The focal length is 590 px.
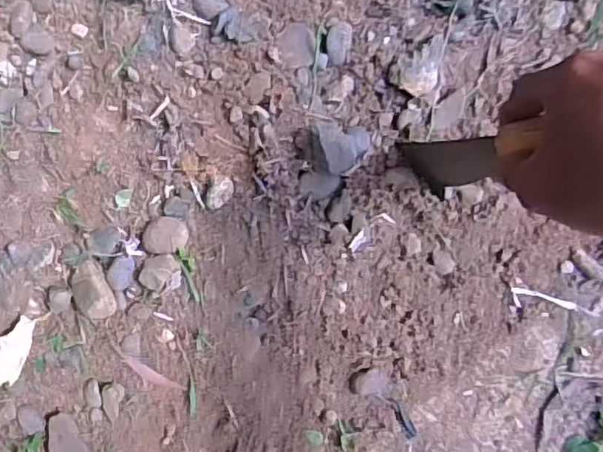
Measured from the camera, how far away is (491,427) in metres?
0.574

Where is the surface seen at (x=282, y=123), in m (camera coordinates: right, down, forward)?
(-0.021, -0.086, 0.526)

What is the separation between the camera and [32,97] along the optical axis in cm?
48.0

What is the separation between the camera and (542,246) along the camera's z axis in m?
0.592

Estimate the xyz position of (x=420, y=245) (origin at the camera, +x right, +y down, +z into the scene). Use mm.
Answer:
(101, 20, 562)

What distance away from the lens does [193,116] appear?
20.08 inches

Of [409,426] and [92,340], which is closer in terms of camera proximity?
[92,340]

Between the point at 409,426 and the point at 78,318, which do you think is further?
the point at 409,426

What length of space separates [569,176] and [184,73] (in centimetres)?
32.0

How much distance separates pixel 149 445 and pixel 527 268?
0.381 metres

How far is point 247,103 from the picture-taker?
52.0 centimetres

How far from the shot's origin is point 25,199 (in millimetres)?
479

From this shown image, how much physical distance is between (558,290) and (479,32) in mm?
242

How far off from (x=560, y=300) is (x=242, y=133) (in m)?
0.329

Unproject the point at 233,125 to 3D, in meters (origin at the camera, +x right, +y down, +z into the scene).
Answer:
(-0.062, -0.084, 0.517)

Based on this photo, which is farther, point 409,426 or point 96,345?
point 409,426

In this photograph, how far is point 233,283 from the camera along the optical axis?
504 mm

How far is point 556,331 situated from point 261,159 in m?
0.317

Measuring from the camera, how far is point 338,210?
52.8 cm

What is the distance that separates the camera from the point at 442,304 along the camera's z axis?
560 mm

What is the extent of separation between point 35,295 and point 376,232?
301 millimetres
